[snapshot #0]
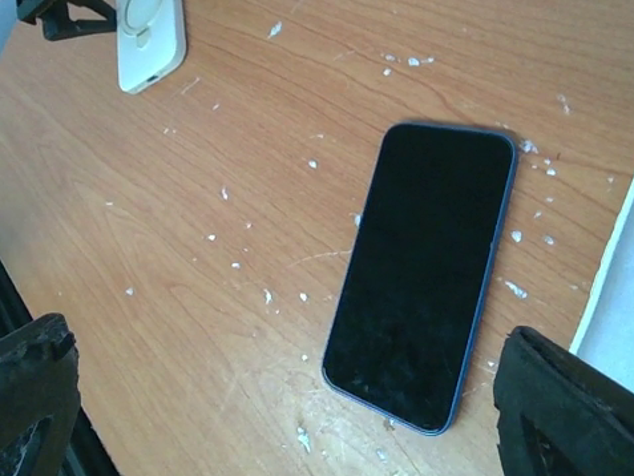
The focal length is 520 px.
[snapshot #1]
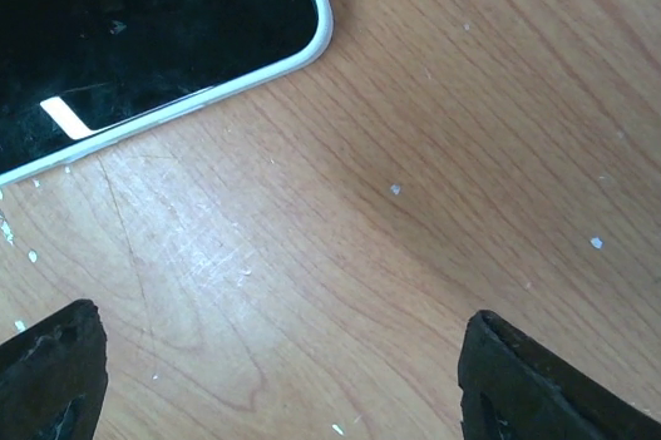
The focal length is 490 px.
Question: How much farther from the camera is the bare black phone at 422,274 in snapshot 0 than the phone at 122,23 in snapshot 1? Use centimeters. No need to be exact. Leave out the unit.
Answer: 9

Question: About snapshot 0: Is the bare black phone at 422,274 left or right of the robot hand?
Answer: right

